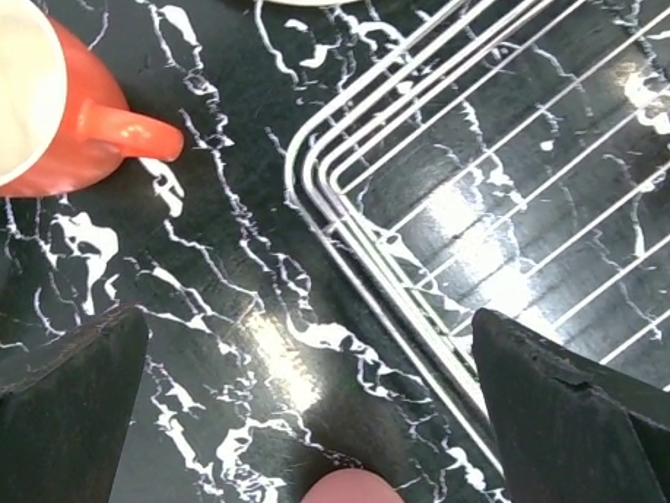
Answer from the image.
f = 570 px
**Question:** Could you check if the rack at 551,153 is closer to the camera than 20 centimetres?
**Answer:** no

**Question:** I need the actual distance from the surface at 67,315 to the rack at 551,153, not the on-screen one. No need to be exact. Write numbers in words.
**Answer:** twenty-eight centimetres

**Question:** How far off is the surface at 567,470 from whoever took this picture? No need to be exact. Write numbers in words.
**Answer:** ten centimetres

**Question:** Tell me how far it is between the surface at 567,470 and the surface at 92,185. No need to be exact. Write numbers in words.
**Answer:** twenty-eight centimetres

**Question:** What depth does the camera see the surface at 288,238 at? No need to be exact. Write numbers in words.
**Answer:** thirty-one centimetres

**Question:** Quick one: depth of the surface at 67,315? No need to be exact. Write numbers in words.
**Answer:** thirty-one centimetres

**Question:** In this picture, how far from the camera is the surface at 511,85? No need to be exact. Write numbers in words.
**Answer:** thirty-one centimetres

